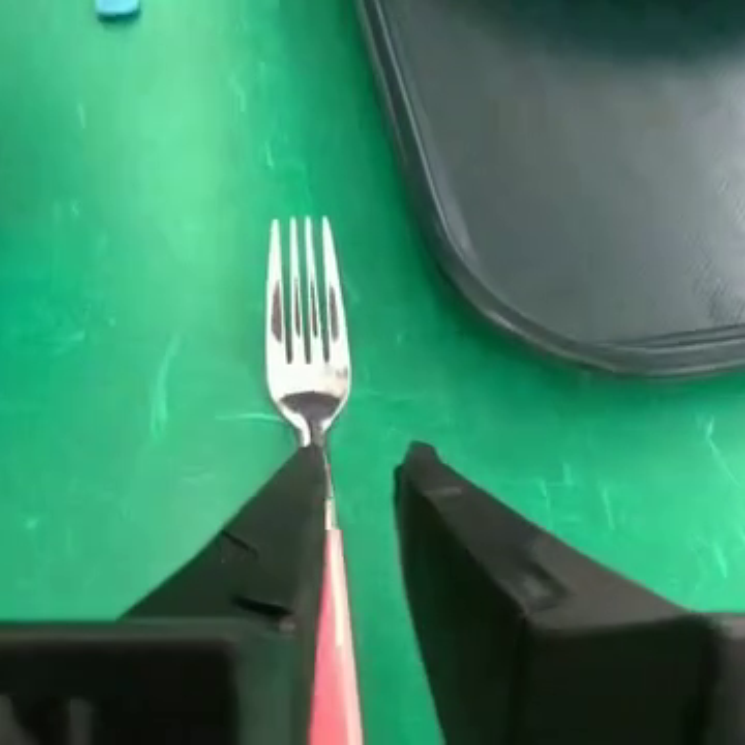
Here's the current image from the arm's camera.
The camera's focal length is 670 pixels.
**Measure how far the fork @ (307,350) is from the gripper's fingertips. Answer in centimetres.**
11.8 centimeters away.

